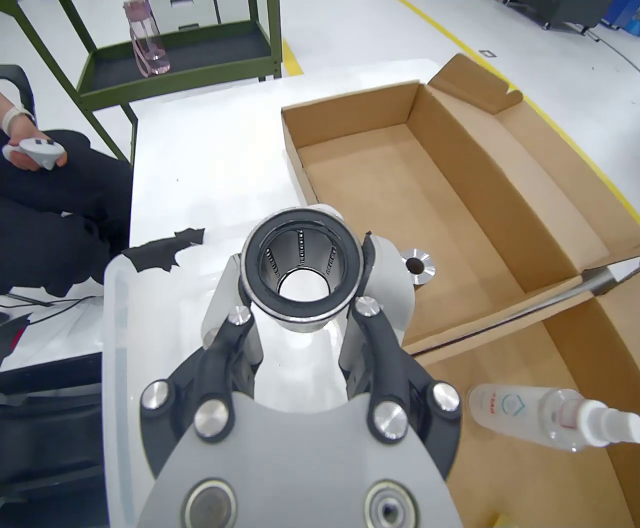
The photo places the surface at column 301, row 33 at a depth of 175.3 centimeters.
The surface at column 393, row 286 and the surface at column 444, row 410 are 4.7 centimeters apart.
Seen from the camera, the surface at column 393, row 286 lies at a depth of 9.8 centimeters.
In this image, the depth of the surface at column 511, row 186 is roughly 24.8 centimeters.
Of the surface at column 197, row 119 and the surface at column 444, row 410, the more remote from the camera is the surface at column 197, row 119.
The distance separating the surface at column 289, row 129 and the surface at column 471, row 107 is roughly 29.7 centimeters.
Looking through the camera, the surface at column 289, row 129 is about 33.2 centimeters away.
